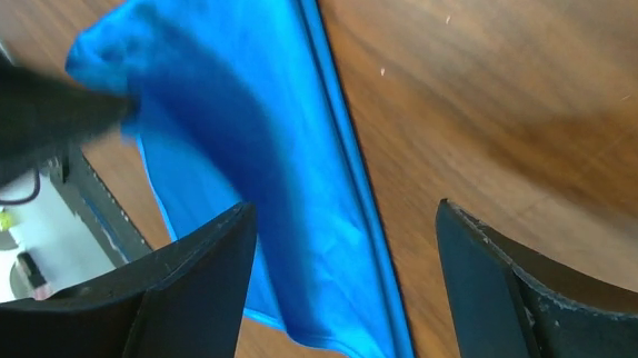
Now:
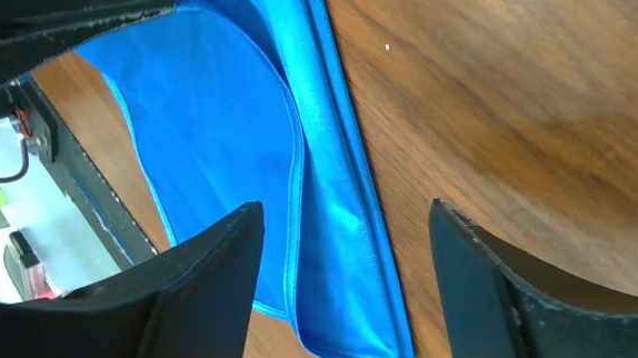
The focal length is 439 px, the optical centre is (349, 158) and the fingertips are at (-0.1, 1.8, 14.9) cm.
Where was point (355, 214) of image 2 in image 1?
[356, 226]
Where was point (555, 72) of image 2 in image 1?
[534, 93]
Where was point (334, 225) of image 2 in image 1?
[336, 238]
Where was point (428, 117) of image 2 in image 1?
[422, 134]
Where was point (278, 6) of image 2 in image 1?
[281, 36]
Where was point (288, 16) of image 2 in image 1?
[290, 45]
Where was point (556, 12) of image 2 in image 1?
[531, 41]
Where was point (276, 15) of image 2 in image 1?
[278, 45]
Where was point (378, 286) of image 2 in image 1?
[377, 296]
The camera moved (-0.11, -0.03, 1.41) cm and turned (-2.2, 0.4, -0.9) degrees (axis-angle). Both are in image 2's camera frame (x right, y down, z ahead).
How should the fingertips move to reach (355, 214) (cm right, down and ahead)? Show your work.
Match in image 1: (356, 226)
Lens distortion: small
Corrected for the turn = (356, 226) rotated by (2.2, -0.4, 0.9) degrees = (352, 209)
Disparity in y = 209 − 214 = -5 px, too small to triangulate
Depth by eye ≈ 20.6 cm
Right of the camera = (x − centre x) × depth / focal length = (355 − 349) × 20.6 / 439 = 0.3 cm
Down from the camera = (y − centre y) × depth / focal length = (214 − 158) × 20.6 / 439 = 2.6 cm
From the fingertips = (right, down, depth) − fingertips = (0.3, 2.6, 20.6) − (-0.1, 1.8, 14.9) = (0.4, 0.8, 5.7) cm
Would closing now pinch that exact spot? no
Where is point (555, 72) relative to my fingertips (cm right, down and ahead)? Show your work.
Match in image 1: (534, 93)
Lens distortion: small
Corrected for the turn = (534, 93) rotated by (2.2, -0.4, 0.9) degrees = (533, 79)
Disparity in x = 533 − 555 = -22 px
Pixels from centre = 533 − 349 = 184 px
Depth = (focal length × move right − pixels from centre × move ahead) / disparity = (439 × (-0.11) − 184 × 1.41) / (-22) = (-48.29 − 259.44) / (-22) = -307.73 / (-22) = 14.0 cm
Right of the camera = (x − centre x) × depth / focal length = (555 − 349) × 14.0 / 439 = 6.6 cm
Down from the camera = (y − centre y) × depth / focal length = (72 − 158) × 14.0 / 439 = -2.7 cm
From the fingertips = (right, down, depth) − fingertips = (6.6, -2.7, 14.0) − (-0.1, 1.8, 14.9) = (6.7, -4.5, -0.9) cm
Would closing now pinch that exact spot? no
